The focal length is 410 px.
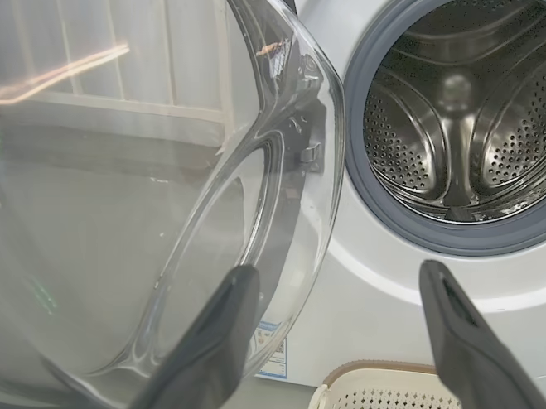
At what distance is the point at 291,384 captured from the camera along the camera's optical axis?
0.67 meters

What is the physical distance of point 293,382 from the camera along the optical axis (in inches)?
25.33

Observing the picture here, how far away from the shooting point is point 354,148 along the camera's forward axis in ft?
1.52

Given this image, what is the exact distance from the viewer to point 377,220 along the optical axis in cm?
50.4

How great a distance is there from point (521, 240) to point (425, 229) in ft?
0.39

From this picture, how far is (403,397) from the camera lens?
53.6cm

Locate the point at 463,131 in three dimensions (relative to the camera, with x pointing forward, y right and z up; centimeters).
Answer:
(69.6, 34.4, 13.2)

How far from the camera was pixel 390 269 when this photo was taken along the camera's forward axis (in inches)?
20.61

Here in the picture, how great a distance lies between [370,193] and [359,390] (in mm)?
271

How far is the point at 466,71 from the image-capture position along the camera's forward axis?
0.65 meters

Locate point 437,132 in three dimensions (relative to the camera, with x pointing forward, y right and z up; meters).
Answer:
(0.721, 0.305, 0.134)

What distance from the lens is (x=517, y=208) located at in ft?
1.54

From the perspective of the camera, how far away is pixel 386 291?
52.2 cm

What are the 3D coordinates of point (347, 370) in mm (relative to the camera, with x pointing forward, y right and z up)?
(525, 97, -220)
